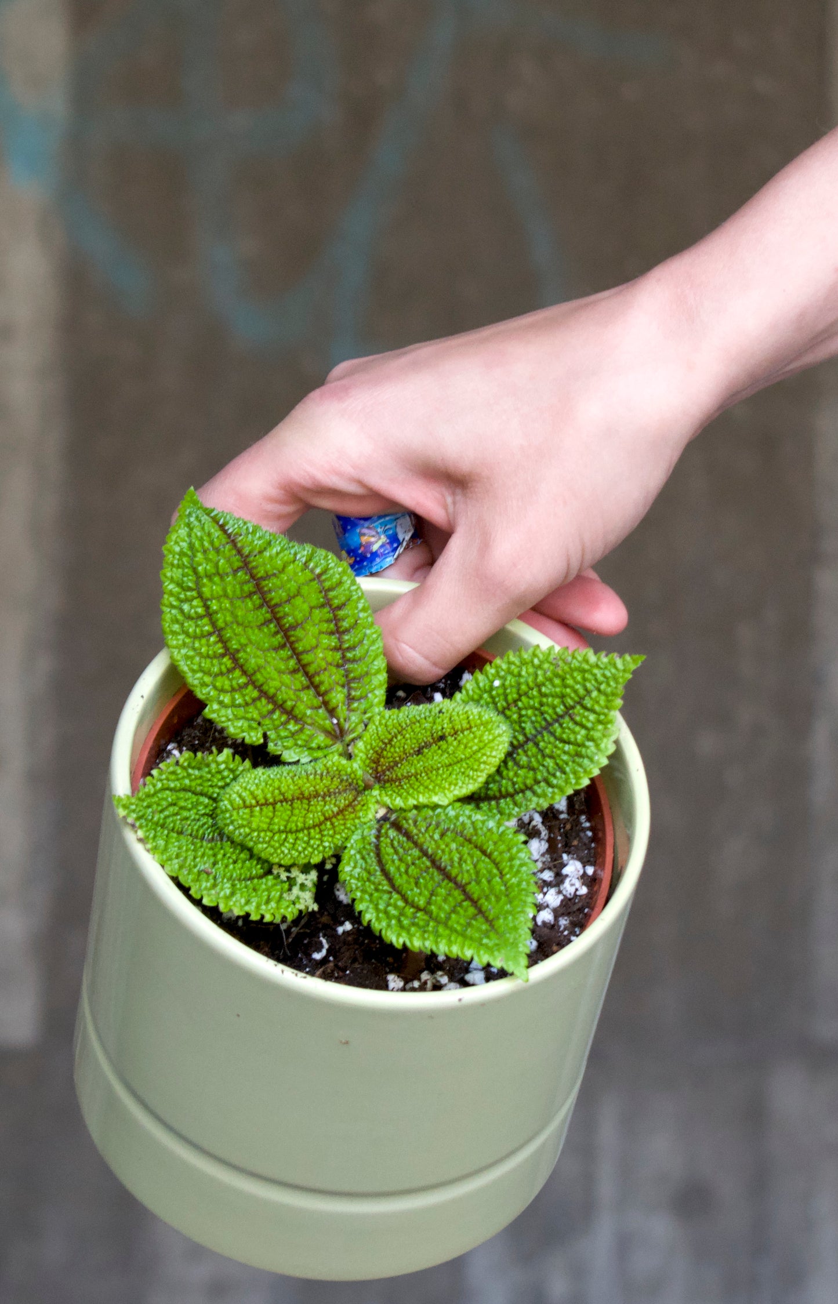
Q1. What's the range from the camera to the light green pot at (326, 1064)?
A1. 16.0 inches

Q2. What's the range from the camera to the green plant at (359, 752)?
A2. 17.5 inches

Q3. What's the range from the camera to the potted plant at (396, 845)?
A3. 16.8 inches

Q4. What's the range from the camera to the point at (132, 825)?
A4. 16.2 inches

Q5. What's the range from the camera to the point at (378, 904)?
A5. 16.2 inches

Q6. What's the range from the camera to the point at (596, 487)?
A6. 19.0 inches

